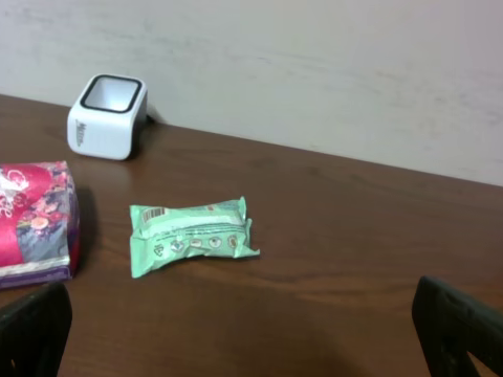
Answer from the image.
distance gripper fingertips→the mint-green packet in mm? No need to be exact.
232
